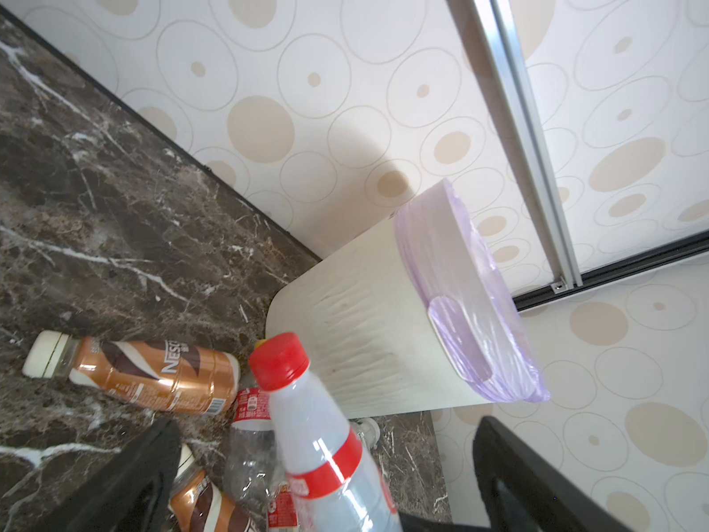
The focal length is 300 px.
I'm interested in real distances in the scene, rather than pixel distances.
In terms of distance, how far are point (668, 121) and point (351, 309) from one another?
577mm

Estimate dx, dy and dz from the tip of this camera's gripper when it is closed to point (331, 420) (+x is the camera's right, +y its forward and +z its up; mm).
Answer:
(-3, 68, -27)

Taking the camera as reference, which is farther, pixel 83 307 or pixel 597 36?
pixel 597 36

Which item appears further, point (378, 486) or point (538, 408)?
point (538, 408)

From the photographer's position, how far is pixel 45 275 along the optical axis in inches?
9.34

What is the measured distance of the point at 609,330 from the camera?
0.77 metres

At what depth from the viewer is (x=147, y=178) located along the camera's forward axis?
1.181 ft

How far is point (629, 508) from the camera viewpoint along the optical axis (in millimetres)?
628

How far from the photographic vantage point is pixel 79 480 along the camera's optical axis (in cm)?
21.1

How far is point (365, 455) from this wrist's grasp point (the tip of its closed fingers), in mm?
94

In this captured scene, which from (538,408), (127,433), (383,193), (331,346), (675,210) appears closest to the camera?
(127,433)

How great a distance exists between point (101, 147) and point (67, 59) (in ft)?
0.40

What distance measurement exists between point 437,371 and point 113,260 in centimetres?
35.6

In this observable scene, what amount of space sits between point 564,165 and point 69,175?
0.72m

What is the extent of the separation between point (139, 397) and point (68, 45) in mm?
421

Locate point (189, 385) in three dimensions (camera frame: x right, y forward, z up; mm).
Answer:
(-151, 256, -101)

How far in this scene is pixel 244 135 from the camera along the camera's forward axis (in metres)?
0.46

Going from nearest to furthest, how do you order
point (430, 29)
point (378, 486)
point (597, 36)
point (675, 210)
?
1. point (378, 486)
2. point (430, 29)
3. point (597, 36)
4. point (675, 210)

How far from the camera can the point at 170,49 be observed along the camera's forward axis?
363 millimetres

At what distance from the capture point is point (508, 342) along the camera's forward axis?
0.905ft

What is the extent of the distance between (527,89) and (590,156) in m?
0.22

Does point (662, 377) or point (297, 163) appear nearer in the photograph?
point (297, 163)

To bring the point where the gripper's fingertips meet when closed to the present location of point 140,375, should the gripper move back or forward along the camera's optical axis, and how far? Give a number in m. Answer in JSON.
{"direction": "forward", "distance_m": 0.140}

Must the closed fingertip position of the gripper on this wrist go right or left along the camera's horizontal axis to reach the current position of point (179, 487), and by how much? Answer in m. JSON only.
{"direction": "left", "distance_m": 0.141}

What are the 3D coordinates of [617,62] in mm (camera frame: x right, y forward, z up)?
(349, 440, 256)

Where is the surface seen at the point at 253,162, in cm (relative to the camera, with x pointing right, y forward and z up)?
(-17.7, 49.7, 16.7)

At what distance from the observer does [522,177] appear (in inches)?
22.74
